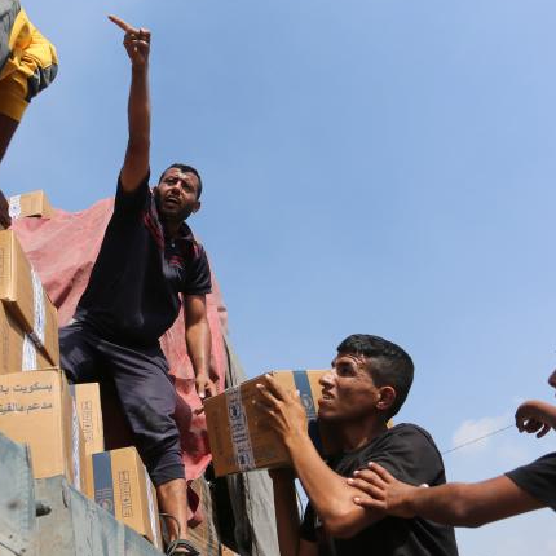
The 3D distance between the black trousers at column 132, row 393 and the pink tarp at column 65, row 288 comes to 97 centimetres.
Depth-wise, the pink tarp at column 65, row 288 exceeds the black trousers at column 132, row 393 by 86 centimetres.
In camera coordinates, pixel column 122, row 296 has a depth of 265 centimetres.
Out of pixel column 115, row 298 and pixel column 552, row 485, the one further from the camera is pixel column 115, row 298.
The z-distance from the camera to pixel column 374, row 393 is 185 centimetres.
As the crow flies, pixel column 115, row 298 to pixel column 374, row 393 is 103 centimetres.
